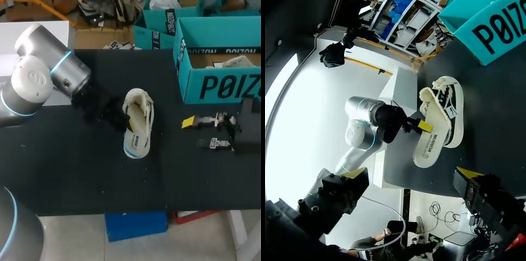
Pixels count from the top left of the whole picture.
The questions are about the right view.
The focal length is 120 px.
1. Where along the depth axis is point 445,179, counting from the camera in millimetres?
313 mm.
2. Tell me if the insole seen at 429,144 is nearer to the camera than 600 mm. Yes or no?
Yes.
3. i need the depth for the striped shoe seen at 452,107
Use millimetres.
299 mm.
4. Point 330,60 and point 484,111: which of them is farther from the lens?
Point 330,60.
5. What distance separates point 402,179 from the camera in millimetres?
559 mm.
6. Looking at this photo, what's the depth of point 451,161 in millimetres?
314 mm.
7. depth of point 505,116
Use millimetres.
178 mm.
8. Find the distance between point 463,81 and the camera. Use millimetres.
329 mm.
